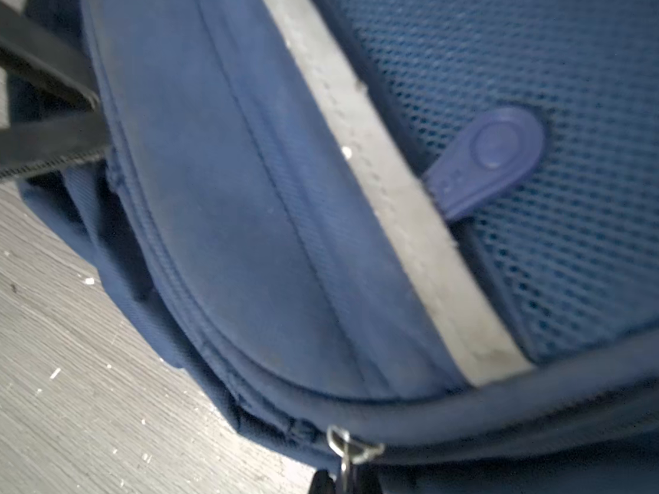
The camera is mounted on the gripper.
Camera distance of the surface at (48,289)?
About 25.2 cm.

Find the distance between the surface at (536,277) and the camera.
Estimated at 6.9 cm.

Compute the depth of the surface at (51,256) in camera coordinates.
The depth is 25.3 cm.

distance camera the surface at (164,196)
Maybe 11.1 cm.

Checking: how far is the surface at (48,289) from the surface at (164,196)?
~19.3 cm

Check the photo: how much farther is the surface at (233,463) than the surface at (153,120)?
Depth difference is 8.3 cm.

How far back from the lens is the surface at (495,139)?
It's about 7.0 cm away.

